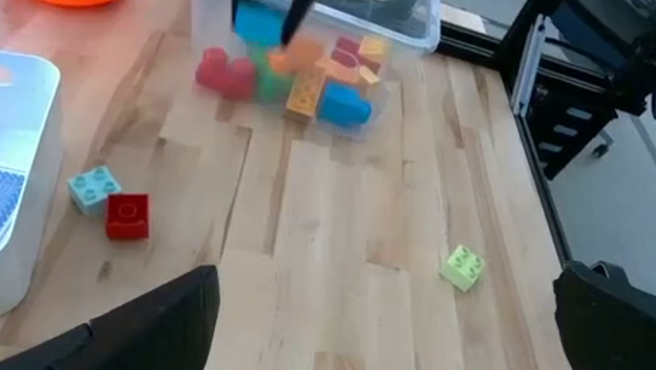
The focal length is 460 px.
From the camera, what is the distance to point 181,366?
3.42 inches

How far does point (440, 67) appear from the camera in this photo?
0.713 m

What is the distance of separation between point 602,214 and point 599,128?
1502mm

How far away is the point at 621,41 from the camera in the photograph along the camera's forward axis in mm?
1864

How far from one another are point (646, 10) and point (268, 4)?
252.3cm

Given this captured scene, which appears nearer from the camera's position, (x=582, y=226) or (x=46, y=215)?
(x=46, y=215)

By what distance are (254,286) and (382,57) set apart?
245mm

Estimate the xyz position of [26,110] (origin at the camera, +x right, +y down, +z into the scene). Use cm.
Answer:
(-25.6, -6.3, 39.8)

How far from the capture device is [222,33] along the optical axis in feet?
1.561

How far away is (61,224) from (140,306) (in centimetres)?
34.5

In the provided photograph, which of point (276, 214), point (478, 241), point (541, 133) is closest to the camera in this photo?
point (276, 214)

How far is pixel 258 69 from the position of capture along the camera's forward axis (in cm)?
50.7

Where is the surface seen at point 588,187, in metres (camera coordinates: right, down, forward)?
(1.262, 0.010, 2.186)

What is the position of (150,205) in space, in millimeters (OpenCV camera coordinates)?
(-157, 18, 410)

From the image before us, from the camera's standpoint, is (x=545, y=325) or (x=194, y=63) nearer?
(x=545, y=325)

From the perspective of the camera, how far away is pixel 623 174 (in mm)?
2351

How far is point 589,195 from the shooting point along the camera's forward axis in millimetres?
2138

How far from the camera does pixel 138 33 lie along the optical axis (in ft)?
1.835

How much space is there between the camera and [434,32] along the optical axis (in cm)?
45.0

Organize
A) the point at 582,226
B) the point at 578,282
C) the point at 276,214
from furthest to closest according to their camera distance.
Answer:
the point at 582,226 > the point at 276,214 > the point at 578,282

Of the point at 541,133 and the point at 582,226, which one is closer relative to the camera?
the point at 541,133

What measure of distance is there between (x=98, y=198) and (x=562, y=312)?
368mm

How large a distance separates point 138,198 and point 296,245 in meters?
0.141
